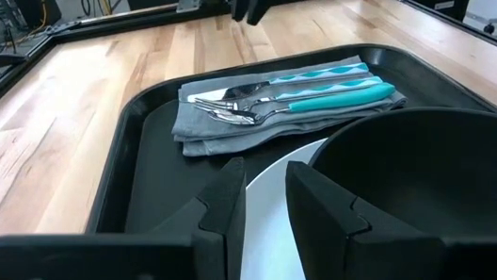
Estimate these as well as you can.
Query: Are my fingertips within 10cm of the tray @ 152,179?
Result: No
Query: If the end effector should aim straight at the white plate @ 271,266, what in-plane move is needed, in centimeters?
Result: right 1.1, down 10.2
Query: Figure out whether the fork @ 361,83 lies left or right of the hand.
Result: right
Query: How much farther forward along the approach axis is the fork @ 361,83 than the fingertips, in centimeters? Number only.
Result: 22.2
Query: Estimate the distance from the camera to the grey cloth @ 209,137. In centimeters, please. Number only.
Result: 30.8
Query: Sighting down the gripper, is the grey cloth @ 209,137 within 5cm of that line?
Result: No
Query: Advance the TCP 7.5cm along its approach direction: would it remain short of the white plate @ 271,266?
Result: No
